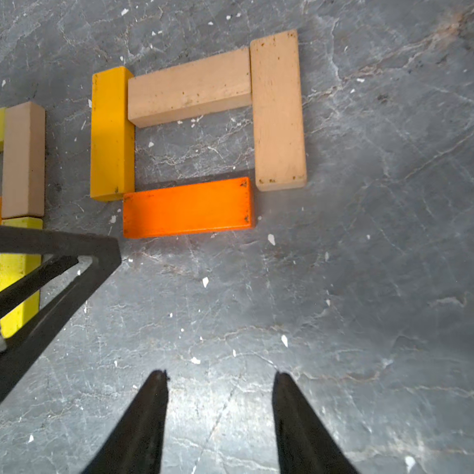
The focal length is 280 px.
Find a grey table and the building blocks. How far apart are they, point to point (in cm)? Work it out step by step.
Grey table: at (442, 277), depth: about 14.7 cm
Building blocks: at (188, 88), depth: about 18.8 cm
Gap across the image: about 17.9 cm
Depth gap = 18.8 - 14.7 = 4.1 cm
Straight-line distance = sqrt(gap across the image^2 + depth gap^2) = sqrt(17.9^2 + 4.1^2) = 18.4 cm
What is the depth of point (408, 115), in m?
0.160
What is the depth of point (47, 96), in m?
0.247
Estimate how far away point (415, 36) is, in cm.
16.4
